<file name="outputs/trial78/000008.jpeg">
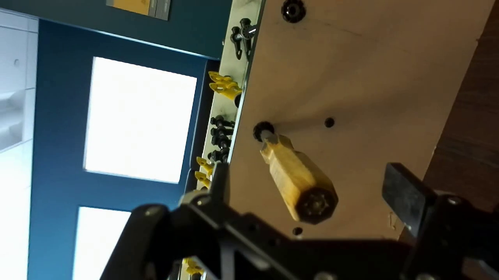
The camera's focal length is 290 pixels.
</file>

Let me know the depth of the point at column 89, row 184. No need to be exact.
9 ft
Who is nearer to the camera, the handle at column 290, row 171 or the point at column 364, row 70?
the handle at column 290, row 171
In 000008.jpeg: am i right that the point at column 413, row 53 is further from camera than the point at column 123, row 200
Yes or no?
no
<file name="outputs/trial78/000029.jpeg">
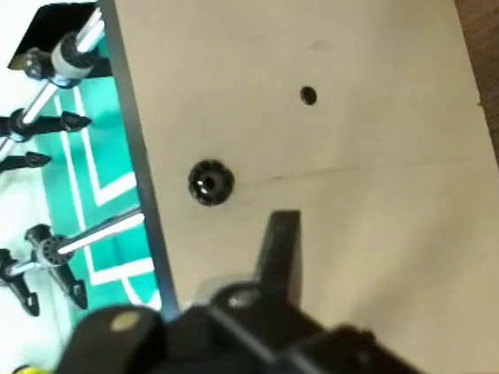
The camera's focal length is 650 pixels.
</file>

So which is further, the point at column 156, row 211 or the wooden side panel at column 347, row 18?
the wooden side panel at column 347, row 18
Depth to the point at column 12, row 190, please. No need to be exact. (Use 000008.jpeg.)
8 ft
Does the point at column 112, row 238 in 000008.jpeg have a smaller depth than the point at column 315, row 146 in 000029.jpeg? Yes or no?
no
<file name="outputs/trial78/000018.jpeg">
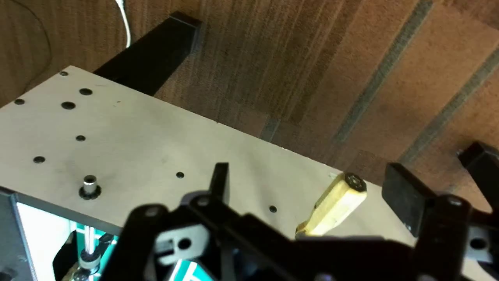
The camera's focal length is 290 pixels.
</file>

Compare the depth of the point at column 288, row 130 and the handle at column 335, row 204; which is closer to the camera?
the handle at column 335, row 204
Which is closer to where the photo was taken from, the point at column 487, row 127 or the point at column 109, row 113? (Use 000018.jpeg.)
the point at column 109, row 113
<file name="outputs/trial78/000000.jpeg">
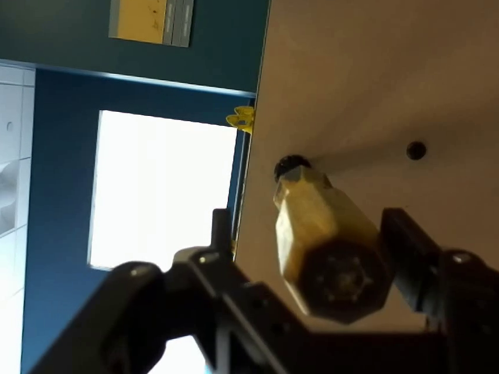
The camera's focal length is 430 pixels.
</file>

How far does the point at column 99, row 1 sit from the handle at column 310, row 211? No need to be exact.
6 ft
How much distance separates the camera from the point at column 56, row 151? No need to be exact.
9 ft
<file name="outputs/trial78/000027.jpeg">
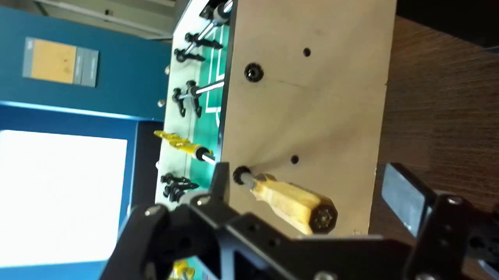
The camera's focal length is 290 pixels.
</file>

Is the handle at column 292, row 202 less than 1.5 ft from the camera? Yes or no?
yes
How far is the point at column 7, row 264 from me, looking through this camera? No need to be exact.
8 ft
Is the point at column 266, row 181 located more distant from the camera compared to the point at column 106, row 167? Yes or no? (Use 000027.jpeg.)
no
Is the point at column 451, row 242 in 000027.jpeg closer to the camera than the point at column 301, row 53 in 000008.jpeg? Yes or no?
yes
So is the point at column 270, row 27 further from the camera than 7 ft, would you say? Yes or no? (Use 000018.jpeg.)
no
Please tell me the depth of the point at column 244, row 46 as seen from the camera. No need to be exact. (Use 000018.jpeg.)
4 ft
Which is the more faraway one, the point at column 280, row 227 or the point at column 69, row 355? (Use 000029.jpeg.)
the point at column 280, row 227
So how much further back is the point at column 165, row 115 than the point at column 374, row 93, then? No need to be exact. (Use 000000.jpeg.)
8 ft
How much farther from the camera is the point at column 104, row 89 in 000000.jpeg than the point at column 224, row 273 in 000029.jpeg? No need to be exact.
8 ft
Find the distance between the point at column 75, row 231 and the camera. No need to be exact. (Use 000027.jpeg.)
8 ft
